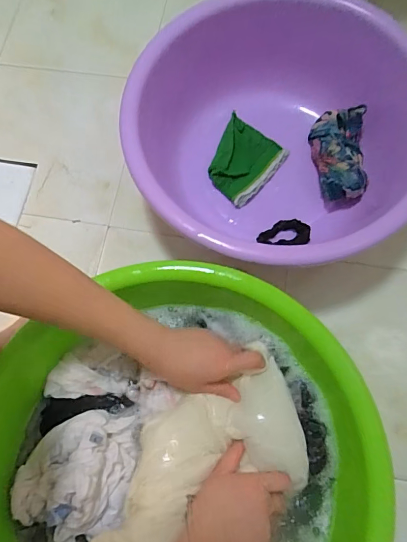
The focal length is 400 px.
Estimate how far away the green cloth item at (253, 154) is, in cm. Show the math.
Edges: (260, 132), (218, 191)
Actual size ≈ 12.3 cm
Apparent size = √((260 - 218)² + (191 - 132)²) = 72 px
Distance = focal length · actual size / apparent size = 400 · 12.3 / 72 = 68.3 cm
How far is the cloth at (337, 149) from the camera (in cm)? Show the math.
Edges: (337, 110), (338, 206)
Actual size ≈ 15.3 cm
Apparent size = √((338 - 337)² + (206 - 110)²) = 96 px
Distance = focal length · actual size / apparent size = 400 · 15.3 / 96 = 63.8 cm
